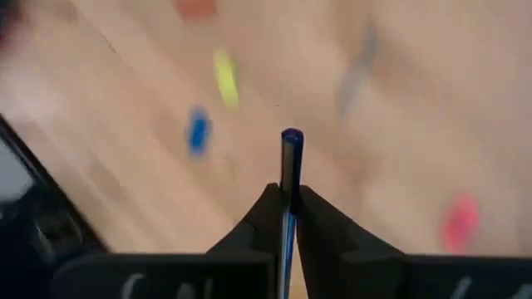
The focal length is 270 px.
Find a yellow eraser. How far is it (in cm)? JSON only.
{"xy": [224, 67], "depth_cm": 33.0}
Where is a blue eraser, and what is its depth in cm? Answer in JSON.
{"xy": [198, 131], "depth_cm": 35.0}
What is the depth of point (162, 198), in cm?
37.7
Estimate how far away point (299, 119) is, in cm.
31.0
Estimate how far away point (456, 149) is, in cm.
26.6
